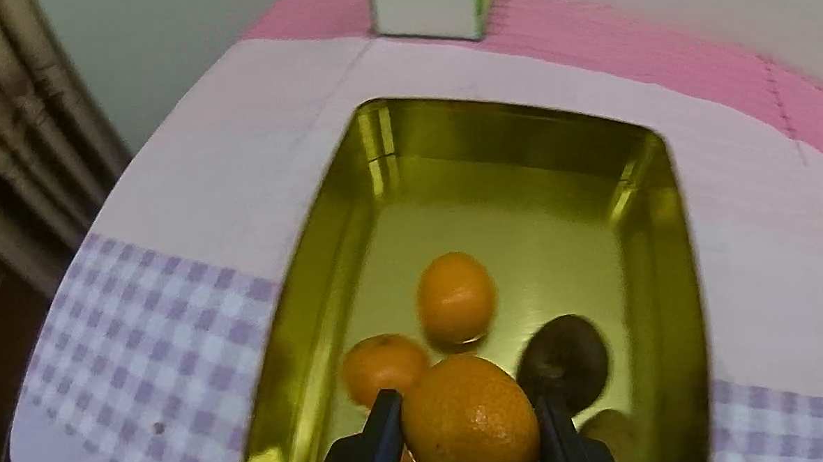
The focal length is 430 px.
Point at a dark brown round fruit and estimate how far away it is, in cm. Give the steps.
Position in the image: (564, 358)
Edges: (526, 347), (608, 377)
Apparent span = √((608 − 526)² + (377 − 347)²) = 87 px
Real span ≈ 3.8 cm
Depth = focal length × real span / apparent span = 430 × 3.8 / 87 = 18.8 cm
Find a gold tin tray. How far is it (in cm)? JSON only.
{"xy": [568, 207], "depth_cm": 24.2}
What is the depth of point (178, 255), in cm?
22.5
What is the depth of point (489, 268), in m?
0.223
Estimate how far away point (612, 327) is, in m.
0.209
